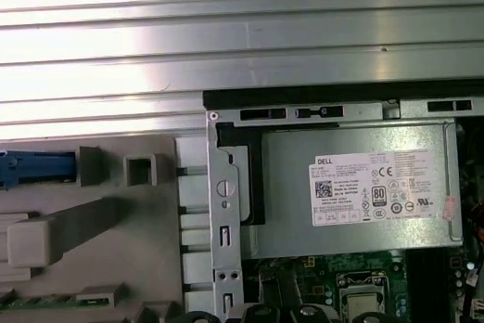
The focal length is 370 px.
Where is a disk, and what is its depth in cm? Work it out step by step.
Position in the image: (15, 170)
Endpoints: (19, 151), (19, 184)
Size in the image = 184 - 151 = 33 px
Actual size ≈ 2.3 cm
Depth = focal length * actual size / size in the image = 370 * 2.3 / 33 = 25.8 cm
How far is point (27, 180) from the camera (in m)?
0.267
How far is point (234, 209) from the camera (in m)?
0.207
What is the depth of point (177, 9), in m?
0.385
